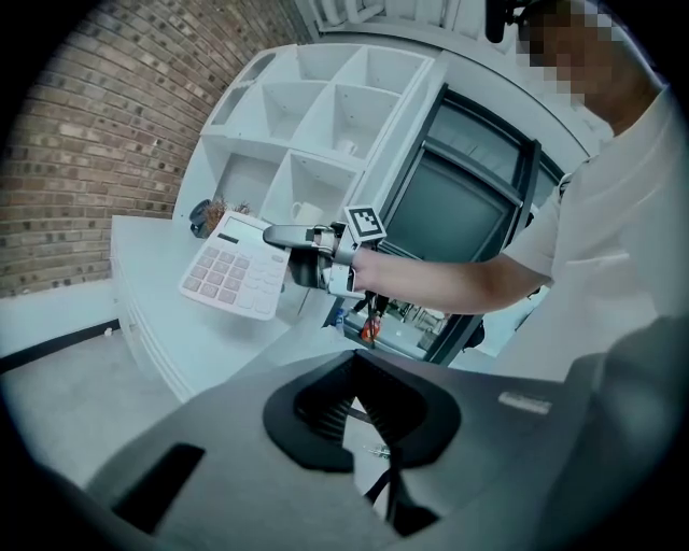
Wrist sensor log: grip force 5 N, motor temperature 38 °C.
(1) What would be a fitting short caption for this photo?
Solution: Handheld gripper device near white shelving
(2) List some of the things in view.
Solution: Calculator, white shelves, brick wall, mug, person's arm
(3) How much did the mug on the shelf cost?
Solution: The photo can't tell us that.
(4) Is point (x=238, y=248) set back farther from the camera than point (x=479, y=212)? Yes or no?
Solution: No
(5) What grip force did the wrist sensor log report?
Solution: The reported grip force was 5 N.
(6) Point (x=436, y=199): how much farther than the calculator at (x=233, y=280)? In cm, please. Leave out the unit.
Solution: 87.3
